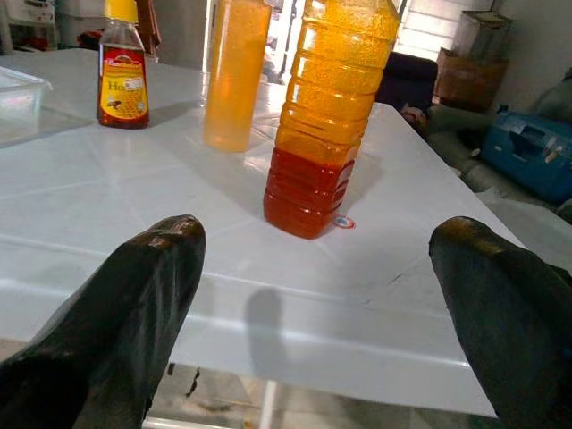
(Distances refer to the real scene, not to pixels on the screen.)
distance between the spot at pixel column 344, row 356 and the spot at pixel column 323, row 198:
4.3 inches.
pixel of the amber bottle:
column 332, row 115
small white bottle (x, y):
Not in frame.
